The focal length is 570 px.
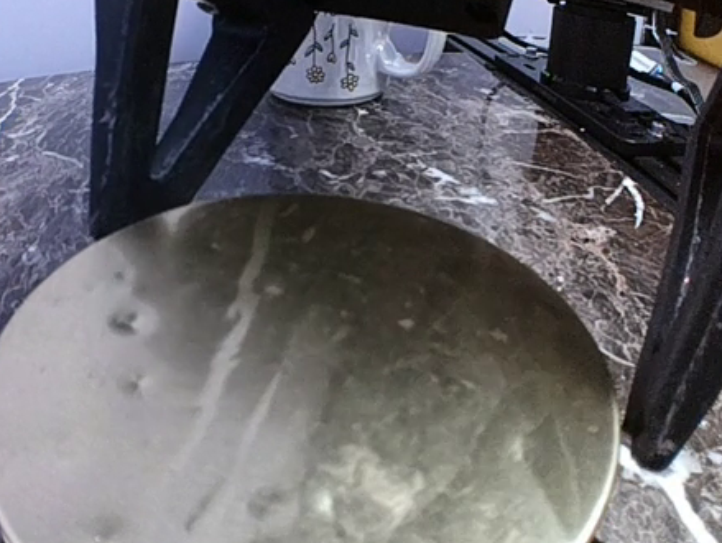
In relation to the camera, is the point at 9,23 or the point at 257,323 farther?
the point at 9,23

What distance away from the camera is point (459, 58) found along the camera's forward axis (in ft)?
1.52

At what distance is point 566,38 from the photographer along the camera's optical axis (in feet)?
1.18

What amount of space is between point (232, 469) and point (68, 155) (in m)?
0.28

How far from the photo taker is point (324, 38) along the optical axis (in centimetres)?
32.1

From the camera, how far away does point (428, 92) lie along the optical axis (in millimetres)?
383

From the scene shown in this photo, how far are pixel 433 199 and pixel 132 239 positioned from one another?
0.18 m

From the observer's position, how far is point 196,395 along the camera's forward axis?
0.06 metres

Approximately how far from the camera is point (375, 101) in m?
0.36

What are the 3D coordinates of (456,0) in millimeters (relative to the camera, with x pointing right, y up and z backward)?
(22, 57, -111)

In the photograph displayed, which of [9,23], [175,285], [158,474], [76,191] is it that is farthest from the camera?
[9,23]

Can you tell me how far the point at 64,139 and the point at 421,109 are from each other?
0.23 metres

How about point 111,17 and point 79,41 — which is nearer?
point 111,17

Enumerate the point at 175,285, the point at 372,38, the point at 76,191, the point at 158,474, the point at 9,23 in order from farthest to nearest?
the point at 9,23 → the point at 372,38 → the point at 76,191 → the point at 175,285 → the point at 158,474

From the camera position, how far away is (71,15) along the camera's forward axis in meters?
0.47

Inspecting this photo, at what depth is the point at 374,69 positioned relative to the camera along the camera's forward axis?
343 millimetres

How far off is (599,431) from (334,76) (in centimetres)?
30.8

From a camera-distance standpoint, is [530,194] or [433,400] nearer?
[433,400]

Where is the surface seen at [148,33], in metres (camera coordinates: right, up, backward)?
(-0.036, 0.041, -0.086)

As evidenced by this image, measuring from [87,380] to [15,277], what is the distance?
0.528 feet

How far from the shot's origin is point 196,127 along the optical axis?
111mm

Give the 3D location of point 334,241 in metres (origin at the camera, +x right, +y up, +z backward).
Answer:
(-0.004, 0.005, -0.090)

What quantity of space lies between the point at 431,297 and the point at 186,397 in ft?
0.12
